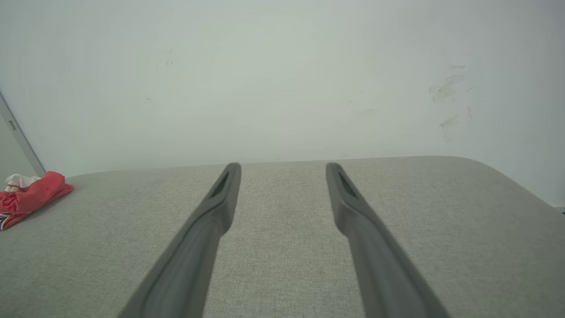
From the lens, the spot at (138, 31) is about 58.6 centimeters away.
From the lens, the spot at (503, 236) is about 25.2 centimeters away.
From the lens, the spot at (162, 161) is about 74.7 centimeters away.
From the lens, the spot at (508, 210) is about 29.1 centimeters away.
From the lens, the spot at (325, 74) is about 57.3 centimeters away.
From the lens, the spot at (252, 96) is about 62.0 centimeters away.
